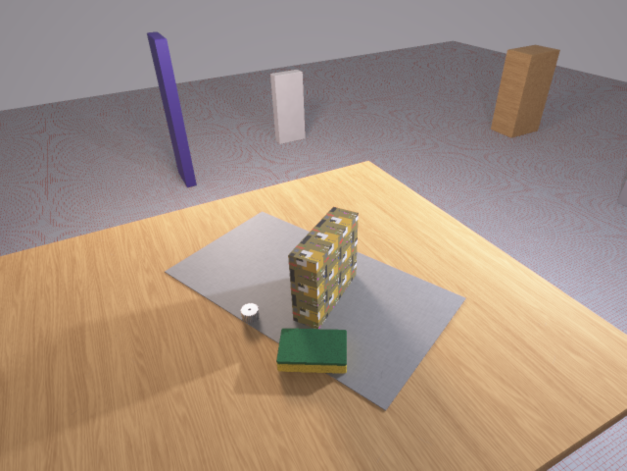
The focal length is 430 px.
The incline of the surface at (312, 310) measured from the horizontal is 90 degrees.
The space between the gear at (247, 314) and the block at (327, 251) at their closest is 65 mm.
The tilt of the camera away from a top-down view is 55 degrees.
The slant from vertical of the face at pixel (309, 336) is 90 degrees.
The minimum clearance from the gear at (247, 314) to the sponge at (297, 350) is 67 mm.
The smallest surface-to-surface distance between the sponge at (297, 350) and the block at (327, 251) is 21 mm.
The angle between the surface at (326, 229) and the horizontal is 0 degrees.
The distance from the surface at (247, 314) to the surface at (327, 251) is 199 mm.
